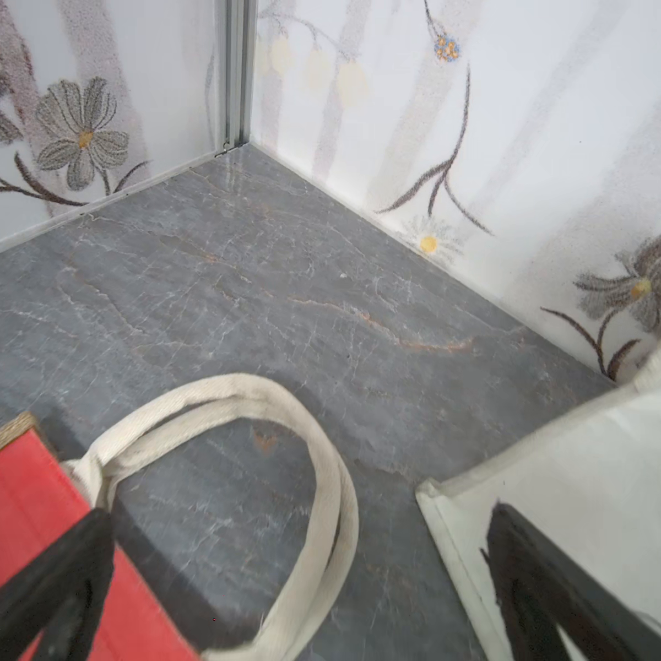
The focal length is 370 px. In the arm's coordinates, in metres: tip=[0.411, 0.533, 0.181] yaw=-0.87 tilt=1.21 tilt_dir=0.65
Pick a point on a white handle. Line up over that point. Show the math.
White handle: at (233, 395)
Spot straight below the gripper: (260, 616)
Offset right in the picture ≈ -0.029 m
Offset up in the picture ≈ 0.117 m
Picture right, in the arm's axes = (cos(yaw), sin(yaw)) = (cos(-0.87), sin(-0.87)) = (0.645, -0.764)
Picture up, in the arm's axes = (-sin(yaw), cos(yaw)) = (0.764, 0.645)
Move = offset right × picture right + offset up × picture up = -0.029 × (0.645, -0.764) + 0.117 × (0.764, 0.645) = (0.071, 0.098) m
New position = tip + move = (0.411, 0.533) + (0.071, 0.098) = (0.482, 0.631) m
Distance to move = √(0.071² + 0.098²) = 0.121 m
Lined up already (within 0.02 m)? 0.121 ≥ 0.02, so no
